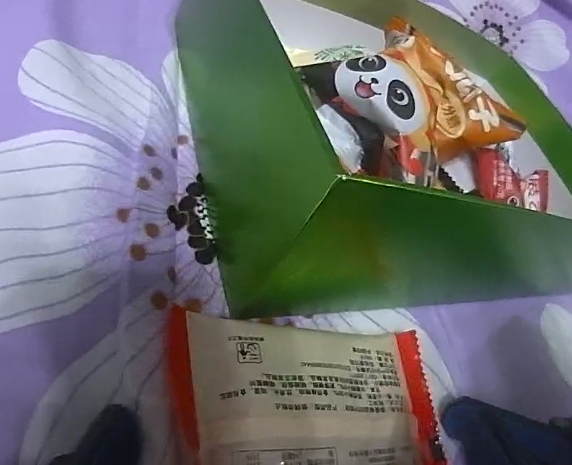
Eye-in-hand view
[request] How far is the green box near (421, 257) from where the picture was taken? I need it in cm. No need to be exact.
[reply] Estimated at 14cm.
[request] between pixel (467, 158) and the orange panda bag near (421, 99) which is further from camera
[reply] That's pixel (467, 158).
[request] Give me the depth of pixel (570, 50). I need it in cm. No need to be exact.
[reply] Pixel (570, 50) sits about 50cm away.
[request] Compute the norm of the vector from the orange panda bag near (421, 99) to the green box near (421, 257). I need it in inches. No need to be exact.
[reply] Approximately 2in.
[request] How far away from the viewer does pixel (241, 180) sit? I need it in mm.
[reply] Depth: 141mm.
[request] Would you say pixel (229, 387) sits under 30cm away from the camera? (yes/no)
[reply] yes
